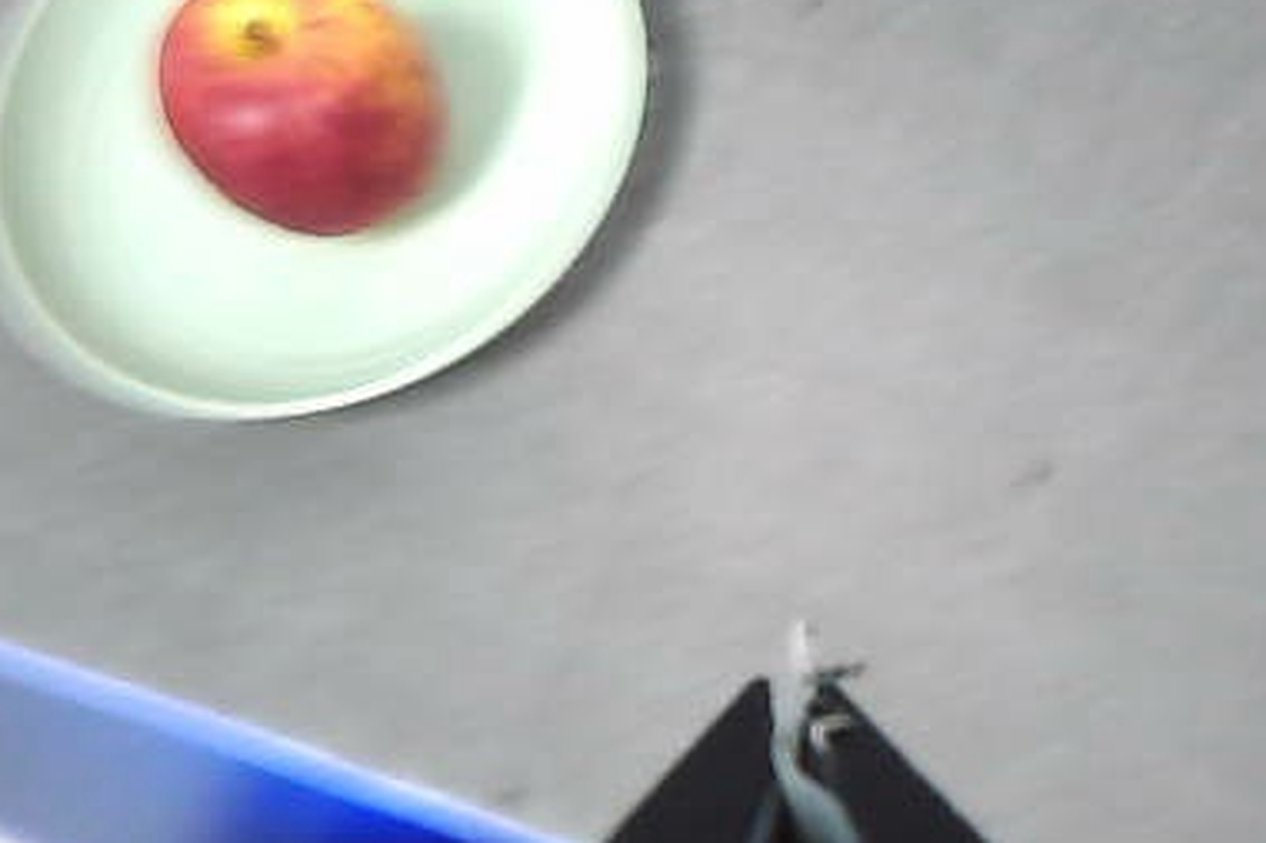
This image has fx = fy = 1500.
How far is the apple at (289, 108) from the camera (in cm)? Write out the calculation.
Physical size ~ 6.7 cm
Edge pixels: (214, 184), (391, 8)
Size in the image = sqrt((391 - 214)**2 + (184 - 8)**2) = 250 px
Depth = focal length * physical size / size in the image = 1500 * 6.7 / 250 = 40.2 cm
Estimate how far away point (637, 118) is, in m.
0.44
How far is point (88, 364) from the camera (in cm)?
42.5
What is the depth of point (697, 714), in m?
0.40
